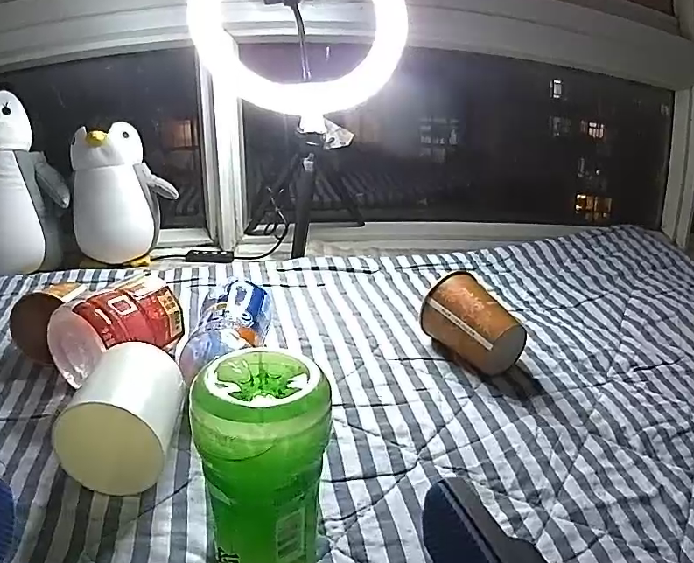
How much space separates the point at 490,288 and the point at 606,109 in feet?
1.70

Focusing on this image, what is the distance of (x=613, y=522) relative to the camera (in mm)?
309

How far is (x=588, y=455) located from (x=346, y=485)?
19.3cm

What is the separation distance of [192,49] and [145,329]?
1.661 feet

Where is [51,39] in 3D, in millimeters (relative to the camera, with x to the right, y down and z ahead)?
(-399, -362, 635)

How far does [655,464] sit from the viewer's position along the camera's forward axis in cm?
36.5

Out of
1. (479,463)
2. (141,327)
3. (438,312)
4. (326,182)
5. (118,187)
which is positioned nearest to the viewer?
(479,463)

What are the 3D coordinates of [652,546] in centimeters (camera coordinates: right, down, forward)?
(21.5, 16.3, 28.6)

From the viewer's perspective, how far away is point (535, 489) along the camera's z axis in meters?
0.34

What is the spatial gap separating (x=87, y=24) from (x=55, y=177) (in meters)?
0.23

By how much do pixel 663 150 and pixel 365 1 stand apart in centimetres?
69.1

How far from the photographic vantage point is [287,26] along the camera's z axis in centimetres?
68.8

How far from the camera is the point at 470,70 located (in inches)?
32.79

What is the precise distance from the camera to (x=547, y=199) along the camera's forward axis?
0.95 meters

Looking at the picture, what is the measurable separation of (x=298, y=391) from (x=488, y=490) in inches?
7.41

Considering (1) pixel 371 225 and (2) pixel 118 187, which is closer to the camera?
(2) pixel 118 187

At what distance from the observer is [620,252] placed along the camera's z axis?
0.73 m

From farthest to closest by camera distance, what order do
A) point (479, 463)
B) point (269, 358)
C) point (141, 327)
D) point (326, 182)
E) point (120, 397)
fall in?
point (326, 182) > point (141, 327) > point (479, 463) > point (120, 397) > point (269, 358)

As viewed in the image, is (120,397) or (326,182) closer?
(120,397)

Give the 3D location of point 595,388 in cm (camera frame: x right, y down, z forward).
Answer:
(23.5, 9.1, 45.8)

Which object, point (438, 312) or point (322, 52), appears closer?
point (438, 312)

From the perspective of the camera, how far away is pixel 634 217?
3.293 ft

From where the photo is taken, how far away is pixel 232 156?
0.77 metres
